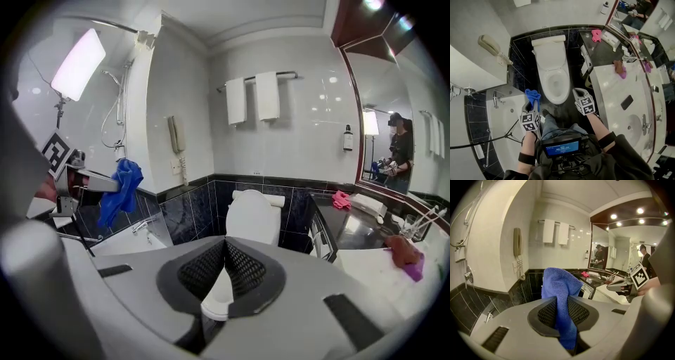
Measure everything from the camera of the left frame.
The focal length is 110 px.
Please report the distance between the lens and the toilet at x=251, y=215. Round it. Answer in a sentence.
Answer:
I'd say 69cm.
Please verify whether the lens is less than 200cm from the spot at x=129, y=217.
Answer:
Yes.
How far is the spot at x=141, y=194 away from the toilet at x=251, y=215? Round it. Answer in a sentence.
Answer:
It's about 80cm.
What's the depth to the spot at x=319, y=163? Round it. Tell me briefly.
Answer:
About 58cm from the camera.
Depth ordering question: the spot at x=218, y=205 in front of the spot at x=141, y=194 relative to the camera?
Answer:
No.
